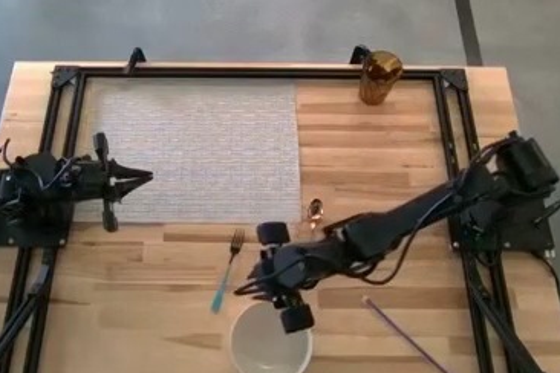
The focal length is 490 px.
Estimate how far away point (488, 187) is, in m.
0.653
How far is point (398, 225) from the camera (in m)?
0.712
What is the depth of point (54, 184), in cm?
82.1
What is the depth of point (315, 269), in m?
0.705
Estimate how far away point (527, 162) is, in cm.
67.3
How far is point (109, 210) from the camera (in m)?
0.868
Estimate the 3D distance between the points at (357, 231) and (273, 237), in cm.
16.5
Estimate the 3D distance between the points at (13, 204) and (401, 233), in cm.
64.6
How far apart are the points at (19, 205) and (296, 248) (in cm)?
49.3
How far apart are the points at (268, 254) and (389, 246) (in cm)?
22.3
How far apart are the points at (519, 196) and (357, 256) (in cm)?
23.7
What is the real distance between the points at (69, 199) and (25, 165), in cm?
10.9
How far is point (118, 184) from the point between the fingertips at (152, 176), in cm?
6.8
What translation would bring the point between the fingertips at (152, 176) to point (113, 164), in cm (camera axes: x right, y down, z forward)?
-6.4, -2.4, -3.4
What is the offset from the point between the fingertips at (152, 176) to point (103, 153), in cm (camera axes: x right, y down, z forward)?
-9.1, -4.4, -0.7
